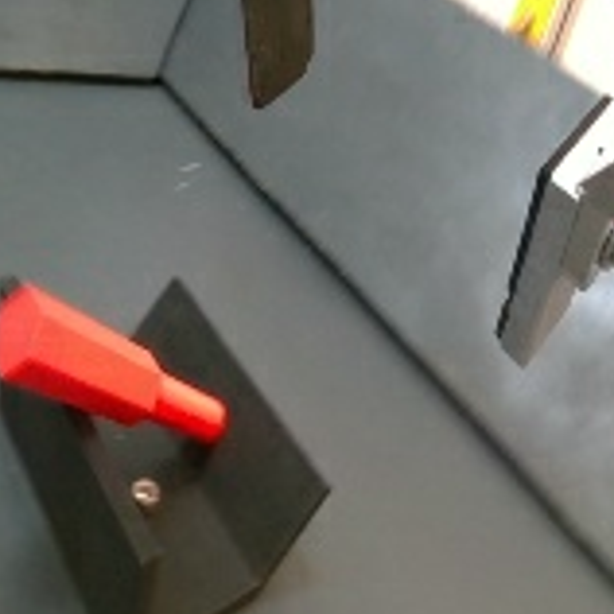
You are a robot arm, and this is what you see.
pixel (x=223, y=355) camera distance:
28 centimeters
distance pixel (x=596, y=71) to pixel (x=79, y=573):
47 centimeters
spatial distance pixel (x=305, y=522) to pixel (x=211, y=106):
37 centimeters
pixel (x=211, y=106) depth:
54 centimeters
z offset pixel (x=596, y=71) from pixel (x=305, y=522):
24 centimeters
